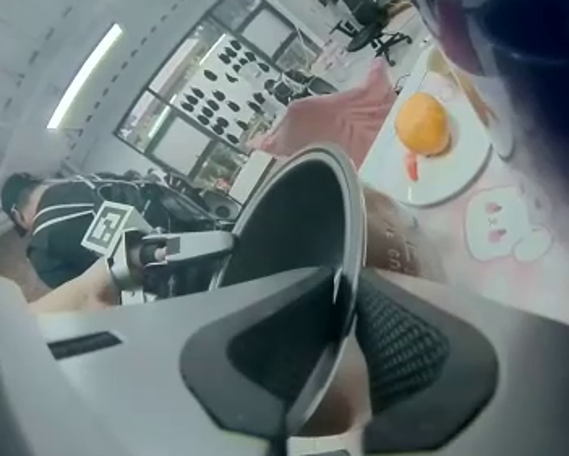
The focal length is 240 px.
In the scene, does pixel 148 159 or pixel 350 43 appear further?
pixel 148 159

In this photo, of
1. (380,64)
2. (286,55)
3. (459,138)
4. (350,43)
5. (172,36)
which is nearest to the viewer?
(459,138)

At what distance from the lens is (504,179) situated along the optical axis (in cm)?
17.3

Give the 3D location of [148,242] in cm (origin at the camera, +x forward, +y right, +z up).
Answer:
(28.2, -15.3, -2.2)

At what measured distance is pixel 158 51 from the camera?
3238mm

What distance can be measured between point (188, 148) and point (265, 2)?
2976 millimetres

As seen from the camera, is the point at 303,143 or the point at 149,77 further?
the point at 149,77

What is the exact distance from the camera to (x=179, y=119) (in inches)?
152.77

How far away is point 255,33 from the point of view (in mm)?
3512

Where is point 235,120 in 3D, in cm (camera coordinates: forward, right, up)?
(408.0, -91.7, 180.3)

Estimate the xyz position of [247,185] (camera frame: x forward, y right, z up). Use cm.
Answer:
(433.6, -66.0, 71.0)

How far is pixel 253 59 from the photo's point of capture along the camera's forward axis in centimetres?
369.3

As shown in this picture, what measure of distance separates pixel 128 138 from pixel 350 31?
390.5 cm

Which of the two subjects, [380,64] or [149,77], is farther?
[149,77]

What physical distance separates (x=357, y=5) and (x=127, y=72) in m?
3.673

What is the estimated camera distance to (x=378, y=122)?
1039 mm

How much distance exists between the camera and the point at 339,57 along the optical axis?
10.691ft

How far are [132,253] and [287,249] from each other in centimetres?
17.3

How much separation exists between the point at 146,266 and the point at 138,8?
145.17 inches

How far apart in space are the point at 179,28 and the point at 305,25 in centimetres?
221.7

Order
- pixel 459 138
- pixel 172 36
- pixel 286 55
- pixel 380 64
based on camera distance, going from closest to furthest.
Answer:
pixel 459 138, pixel 380 64, pixel 172 36, pixel 286 55

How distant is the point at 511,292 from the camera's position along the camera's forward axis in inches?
5.80

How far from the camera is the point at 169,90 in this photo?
142.91 inches
